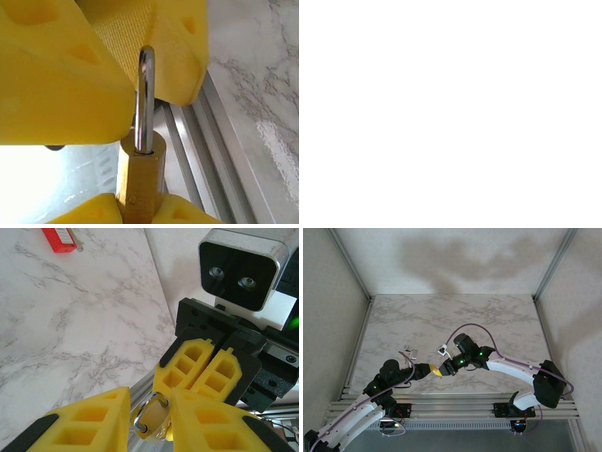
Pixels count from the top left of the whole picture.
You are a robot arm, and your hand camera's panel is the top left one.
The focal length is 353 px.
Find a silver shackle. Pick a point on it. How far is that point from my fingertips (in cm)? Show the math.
Where the fingertips would meet: pixel (134, 217), depth ~ 9.3 cm
Silver shackle: pixel (146, 92), depth ~ 7.6 cm
Ahead = object depth - fingertip depth = 7.6 - 9.3 = -1.7 cm
Right of the fingertips ~ 0.2 cm
Down from the fingertips ~ -3.4 cm
Total distance = sqrt(ahead**2 + right**2 + down**2) = sqrt((-1.7)**2 + 0.2**2 + (-3.4)**2) = 3.8 cm
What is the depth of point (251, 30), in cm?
27.9
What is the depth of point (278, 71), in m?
0.254
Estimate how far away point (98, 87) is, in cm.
6.5
